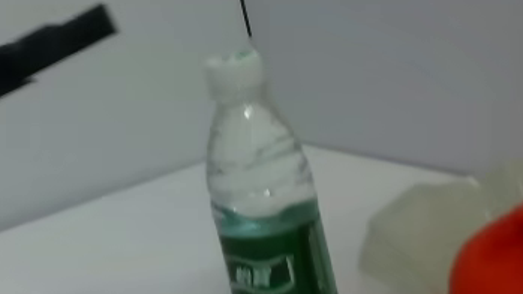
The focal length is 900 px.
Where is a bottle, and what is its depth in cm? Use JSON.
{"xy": [268, 234], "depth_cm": 49.6}
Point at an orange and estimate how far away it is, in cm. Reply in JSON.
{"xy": [519, 261], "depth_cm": 45.6}
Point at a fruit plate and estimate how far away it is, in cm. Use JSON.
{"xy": [411, 234], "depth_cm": 55.6}
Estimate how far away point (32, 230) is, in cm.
91.2
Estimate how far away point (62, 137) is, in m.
0.96
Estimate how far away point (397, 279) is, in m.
0.50
